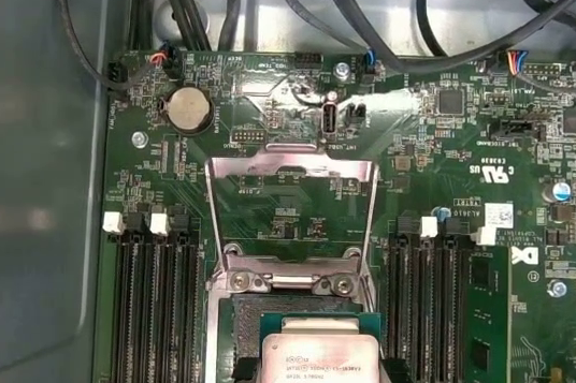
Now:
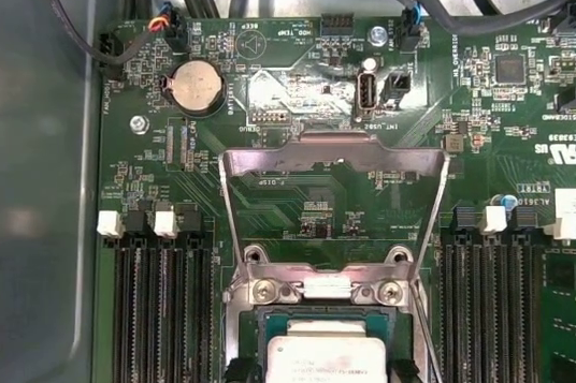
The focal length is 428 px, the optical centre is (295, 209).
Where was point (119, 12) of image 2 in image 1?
[125, 40]
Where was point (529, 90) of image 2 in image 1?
[466, 120]
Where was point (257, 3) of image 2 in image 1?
[243, 36]
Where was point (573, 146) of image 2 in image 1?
[501, 168]
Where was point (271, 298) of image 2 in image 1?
[245, 288]
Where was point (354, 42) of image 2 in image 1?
[322, 75]
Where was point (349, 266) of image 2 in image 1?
[310, 260]
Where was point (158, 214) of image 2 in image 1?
[153, 215]
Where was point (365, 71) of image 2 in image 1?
[328, 101]
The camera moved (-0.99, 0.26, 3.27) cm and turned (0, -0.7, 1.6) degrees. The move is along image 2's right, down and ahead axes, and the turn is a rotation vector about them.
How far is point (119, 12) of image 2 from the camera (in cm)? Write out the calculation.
Same point in image 1: (125, 40)
Lens distortion: small
With the camera's turn undone = (125, 40) rotated by (0, 0.7, -1.6) degrees = (126, 46)
Shift in y = 46 − 12 = 34 px
Pixels from centre = 46 − 209 = -163 px
Depth = (focal length × move down − pixels from centre × move ahead) / shift = (428 × 0.26 − (-163) × 3.27) / 34 = (111.28 − (-533.01)) / 34 = 644.29 / 34 = 18.9 cm
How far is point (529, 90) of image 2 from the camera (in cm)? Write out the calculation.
Same point in image 1: (466, 120)
Lens distortion: small
With the camera's turn undone = (466, 120) rotated by (0, 0.7, -1.6) degrees = (470, 115)
Shift in x = 470 − 529 = -59 px
Pixels from centre = 470 − 295 = 175 px
Depth = (focal length × move right − pixels from centre × move ahead) / shift = (428 × (-0.99) − 175 × 3.27) / (-59) = (-423.72 − 572.25) / (-59) = -995.97 / (-59) = 16.9 cm
